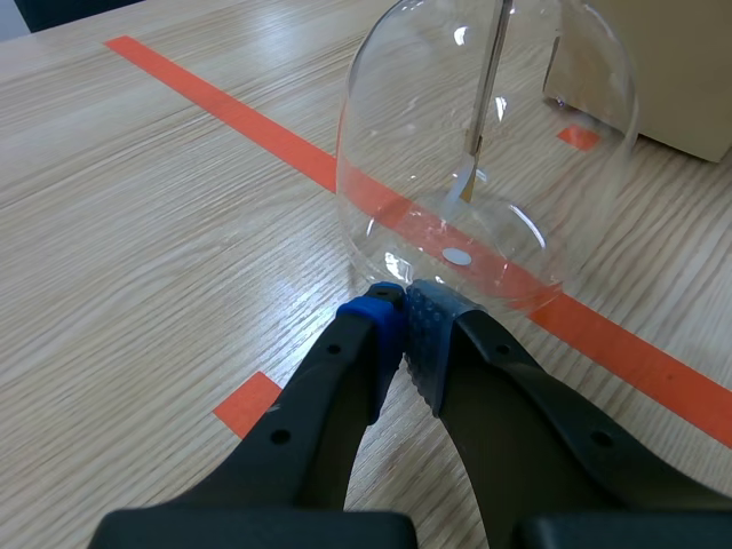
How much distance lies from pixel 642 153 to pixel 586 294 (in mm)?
107

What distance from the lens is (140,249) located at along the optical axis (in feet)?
0.632

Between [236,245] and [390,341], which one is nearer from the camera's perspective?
[390,341]

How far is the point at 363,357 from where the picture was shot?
0.093 metres

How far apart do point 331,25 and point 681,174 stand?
26.5 cm

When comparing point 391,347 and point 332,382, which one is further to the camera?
point 391,347

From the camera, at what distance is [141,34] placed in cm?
34.2

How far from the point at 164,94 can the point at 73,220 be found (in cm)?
11.6

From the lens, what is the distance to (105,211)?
21.0cm

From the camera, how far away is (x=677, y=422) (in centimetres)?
13.9

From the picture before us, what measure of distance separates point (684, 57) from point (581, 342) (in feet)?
0.492

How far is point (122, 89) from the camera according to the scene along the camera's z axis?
0.285m

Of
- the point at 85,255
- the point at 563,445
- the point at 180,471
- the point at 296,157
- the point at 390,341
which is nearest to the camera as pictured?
the point at 563,445

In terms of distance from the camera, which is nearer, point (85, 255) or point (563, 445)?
point (563, 445)

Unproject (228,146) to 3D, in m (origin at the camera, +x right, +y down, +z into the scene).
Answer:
(-0.076, -0.074, 0.241)

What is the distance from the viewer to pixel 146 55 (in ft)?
1.040

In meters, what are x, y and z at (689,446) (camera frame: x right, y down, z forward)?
(0.096, 0.049, 0.134)

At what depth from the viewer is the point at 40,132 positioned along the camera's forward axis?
25.5 cm

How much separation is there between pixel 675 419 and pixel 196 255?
0.185 m

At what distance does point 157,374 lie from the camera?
154 millimetres

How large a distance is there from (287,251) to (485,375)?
0.123 metres

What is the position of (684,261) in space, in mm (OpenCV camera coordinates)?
(129, -9, 182)

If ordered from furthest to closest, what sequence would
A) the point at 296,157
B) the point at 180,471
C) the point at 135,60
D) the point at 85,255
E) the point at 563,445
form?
the point at 135,60
the point at 296,157
the point at 85,255
the point at 180,471
the point at 563,445
